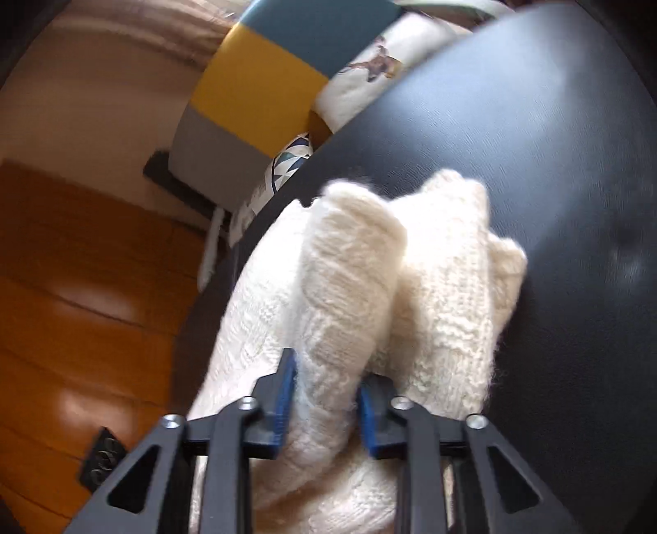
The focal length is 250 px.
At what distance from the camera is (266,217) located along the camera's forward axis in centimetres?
53.5

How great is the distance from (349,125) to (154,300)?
52.92 inches

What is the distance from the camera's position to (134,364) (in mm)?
976

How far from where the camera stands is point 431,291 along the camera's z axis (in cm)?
10.7

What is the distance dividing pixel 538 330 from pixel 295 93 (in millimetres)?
964

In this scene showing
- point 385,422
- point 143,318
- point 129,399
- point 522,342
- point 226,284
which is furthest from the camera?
point 143,318

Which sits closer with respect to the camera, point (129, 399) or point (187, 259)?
point (129, 399)

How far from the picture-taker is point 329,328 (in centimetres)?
8.9

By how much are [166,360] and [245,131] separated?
1161 millimetres

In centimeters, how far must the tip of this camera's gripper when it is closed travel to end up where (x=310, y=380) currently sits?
3.9

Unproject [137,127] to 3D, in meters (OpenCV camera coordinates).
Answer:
(-0.988, -0.850, 0.868)

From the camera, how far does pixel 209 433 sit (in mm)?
65

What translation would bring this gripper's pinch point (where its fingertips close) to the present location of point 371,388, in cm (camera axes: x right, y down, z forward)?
(1.7, 0.2, -4.0)

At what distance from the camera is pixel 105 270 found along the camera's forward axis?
3.389 ft

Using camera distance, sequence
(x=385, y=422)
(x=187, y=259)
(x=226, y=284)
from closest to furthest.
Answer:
(x=385, y=422), (x=226, y=284), (x=187, y=259)

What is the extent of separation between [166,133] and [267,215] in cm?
105.0

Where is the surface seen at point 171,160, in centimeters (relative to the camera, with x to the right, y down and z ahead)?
(-77.0, -64.2, 100.1)

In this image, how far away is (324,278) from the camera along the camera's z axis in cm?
9.0

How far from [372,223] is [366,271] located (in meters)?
0.02

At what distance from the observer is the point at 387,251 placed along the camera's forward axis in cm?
9.2

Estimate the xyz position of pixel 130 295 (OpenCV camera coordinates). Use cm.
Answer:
(-106.4, 4.4, 110.8)

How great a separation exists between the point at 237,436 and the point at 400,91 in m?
0.43

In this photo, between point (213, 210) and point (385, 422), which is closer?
point (385, 422)

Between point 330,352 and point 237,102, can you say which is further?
point 237,102

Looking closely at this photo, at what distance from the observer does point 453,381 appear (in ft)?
0.29

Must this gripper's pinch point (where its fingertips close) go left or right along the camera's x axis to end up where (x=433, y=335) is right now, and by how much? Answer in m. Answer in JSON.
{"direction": "right", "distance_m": 0.045}

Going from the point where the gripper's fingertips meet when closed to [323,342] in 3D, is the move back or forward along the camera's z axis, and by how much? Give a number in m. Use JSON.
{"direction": "back", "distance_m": 0.040}
